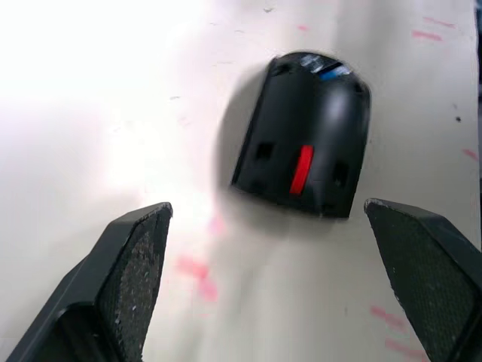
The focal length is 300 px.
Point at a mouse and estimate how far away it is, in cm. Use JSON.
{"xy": [300, 160], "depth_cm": 13.2}
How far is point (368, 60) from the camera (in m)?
0.195
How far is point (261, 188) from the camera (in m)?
0.132
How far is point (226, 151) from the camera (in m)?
0.158
